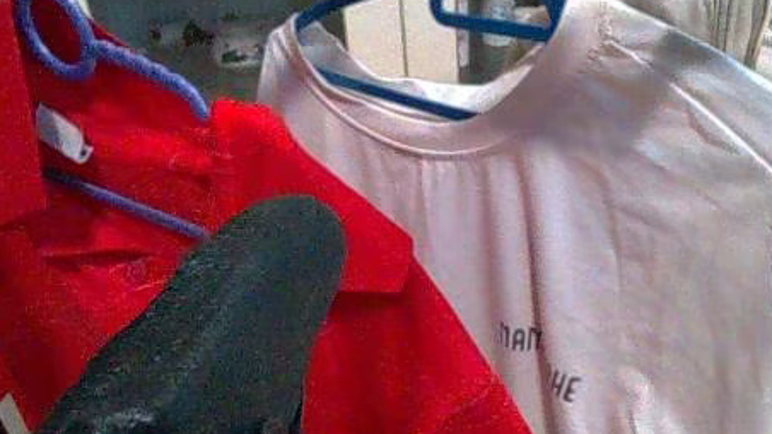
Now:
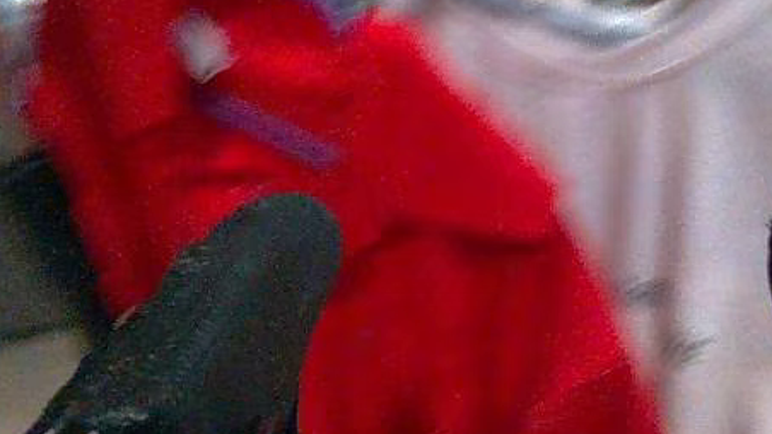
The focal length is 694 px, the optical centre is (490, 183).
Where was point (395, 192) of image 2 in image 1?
hidden
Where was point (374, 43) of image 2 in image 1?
[238, 124]
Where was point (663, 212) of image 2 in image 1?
[526, 257]
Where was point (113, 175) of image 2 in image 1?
out of view
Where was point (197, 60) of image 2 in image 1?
[59, 148]
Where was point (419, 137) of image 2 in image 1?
hidden
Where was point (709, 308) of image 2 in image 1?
[575, 341]
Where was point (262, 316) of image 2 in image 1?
on the gripper
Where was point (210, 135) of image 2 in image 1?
[78, 219]
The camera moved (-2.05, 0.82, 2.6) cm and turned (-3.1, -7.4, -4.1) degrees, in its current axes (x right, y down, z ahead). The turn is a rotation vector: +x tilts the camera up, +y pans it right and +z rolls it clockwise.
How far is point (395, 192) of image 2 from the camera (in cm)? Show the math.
Same point in image 1: hidden, so can't triangulate
Depth ≈ 26.0 cm
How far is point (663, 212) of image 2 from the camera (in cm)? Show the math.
Same point in image 1: (526, 257)
Lens distortion: small
With the camera's turn undone = (526, 257) rotated by (3.1, 7.4, 4.1) degrees = (612, 226)
Parallax in x = 612 - 663 = -51 px
Pixels from centre = 612 - 490 = 122 px
Depth = (focal length · move right - pixels from centre · move ahead) / parallax = (694 · (-2.05) - 122 · 2.6) / (-51) = (-1422.7 - 317.2) / (-51) = -1739.9 / (-51) = 34.1 cm
